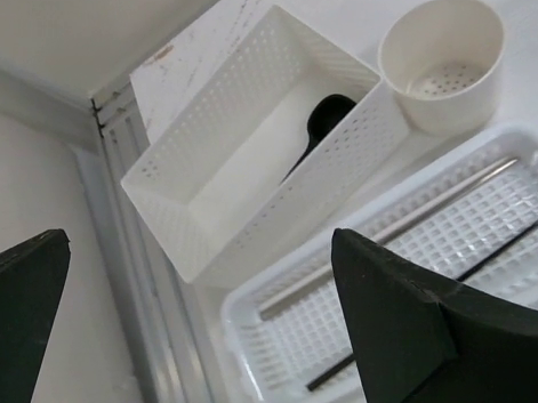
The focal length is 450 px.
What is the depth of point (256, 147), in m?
0.44
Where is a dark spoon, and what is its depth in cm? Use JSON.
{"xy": [336, 106], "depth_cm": 38.4}
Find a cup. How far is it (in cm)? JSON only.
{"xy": [440, 55], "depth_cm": 35.4}
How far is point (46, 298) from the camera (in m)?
0.13
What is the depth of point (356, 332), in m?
0.12
